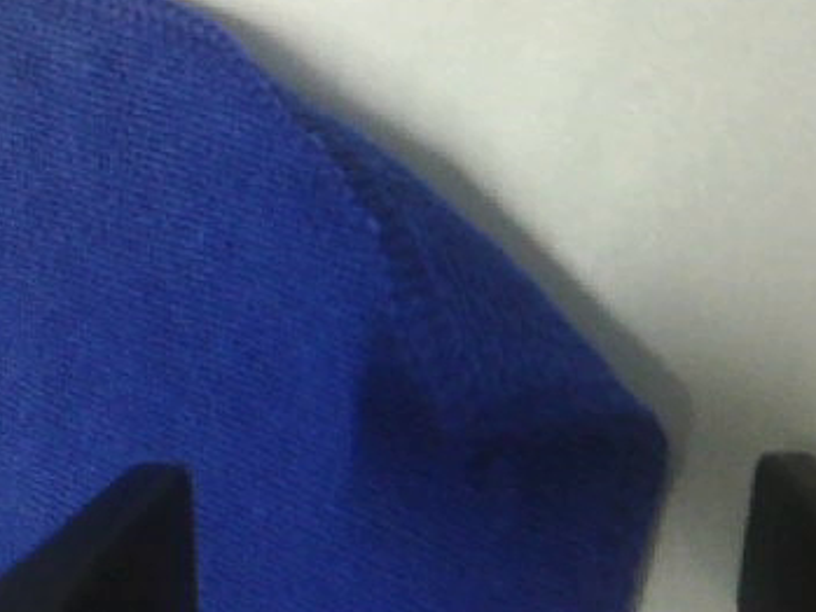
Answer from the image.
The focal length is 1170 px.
Operator: Gripper aimed at the royal-blue towel at x=40, y=248, within 3.5 cm?
Robot: no
Operator: Suppose you drive the end effector forward by 2 cm. Would you still come up short of the royal-blue towel at x=40, y=248?
Robot: yes
